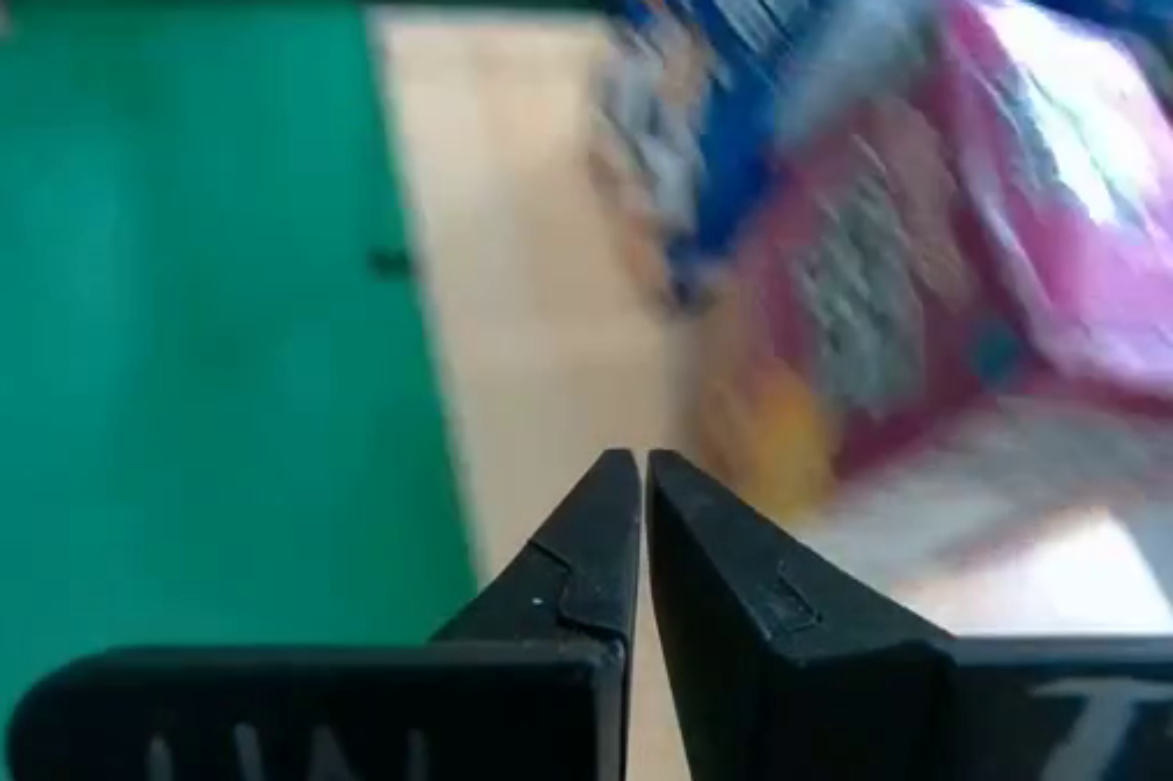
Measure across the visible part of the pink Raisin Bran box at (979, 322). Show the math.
True size: about 7.8 cm
Edge pixels: (852, 106), (1081, 493)
Size in pixels = sqrt((1081 - 852)^2 + (493 - 106)^2) = 450 px
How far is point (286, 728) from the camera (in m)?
0.035
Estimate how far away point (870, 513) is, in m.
0.142
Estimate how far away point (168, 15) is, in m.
0.441
